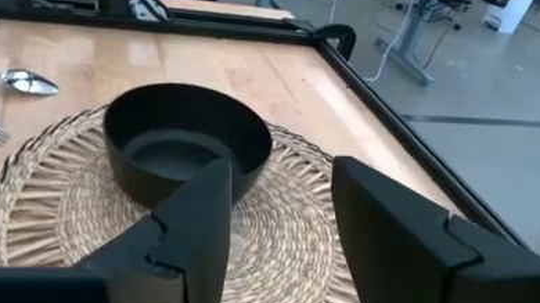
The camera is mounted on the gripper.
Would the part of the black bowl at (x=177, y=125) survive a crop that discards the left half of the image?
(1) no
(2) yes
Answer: (1)
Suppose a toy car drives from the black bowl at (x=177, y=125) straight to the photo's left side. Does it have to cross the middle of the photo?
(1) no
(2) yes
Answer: (1)
